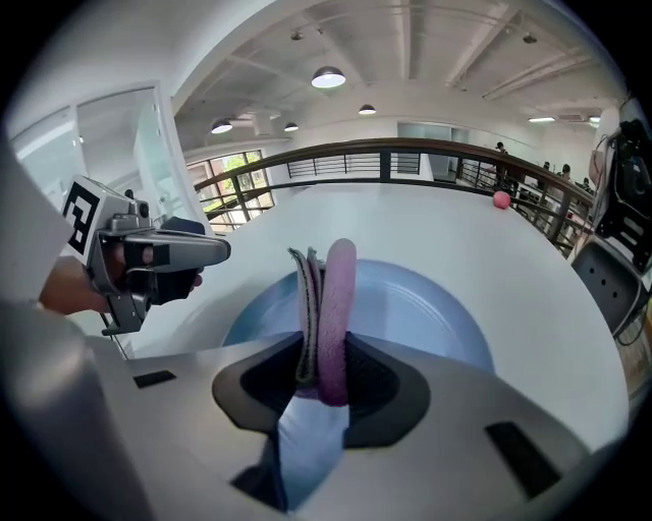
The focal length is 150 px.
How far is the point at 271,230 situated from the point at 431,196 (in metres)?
0.620

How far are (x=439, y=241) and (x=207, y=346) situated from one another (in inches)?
17.89

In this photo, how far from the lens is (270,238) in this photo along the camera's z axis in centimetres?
38.2

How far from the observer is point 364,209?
0.476 m

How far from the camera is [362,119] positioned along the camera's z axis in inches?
172.17

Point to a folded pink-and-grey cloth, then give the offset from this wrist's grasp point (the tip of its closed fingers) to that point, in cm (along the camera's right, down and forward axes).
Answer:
[333,290], offset (1.2, -2.9, -0.1)

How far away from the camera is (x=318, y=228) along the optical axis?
39.6 cm

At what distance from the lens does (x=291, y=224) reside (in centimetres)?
43.8

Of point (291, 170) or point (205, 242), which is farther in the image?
point (291, 170)

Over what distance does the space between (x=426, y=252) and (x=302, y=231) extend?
292 mm

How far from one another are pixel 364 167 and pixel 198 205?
567.8 centimetres

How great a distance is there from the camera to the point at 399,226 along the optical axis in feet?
1.171

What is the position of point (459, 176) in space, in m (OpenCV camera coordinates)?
(4.654, -2.795, 3.961)

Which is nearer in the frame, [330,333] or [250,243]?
[330,333]

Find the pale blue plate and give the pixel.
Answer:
(423, 316)

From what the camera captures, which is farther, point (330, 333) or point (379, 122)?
point (379, 122)

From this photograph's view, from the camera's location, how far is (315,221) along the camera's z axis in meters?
0.437

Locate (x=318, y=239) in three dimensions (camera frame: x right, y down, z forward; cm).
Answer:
(-1.8, -3.9, 35.0)

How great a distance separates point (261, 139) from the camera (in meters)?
4.565
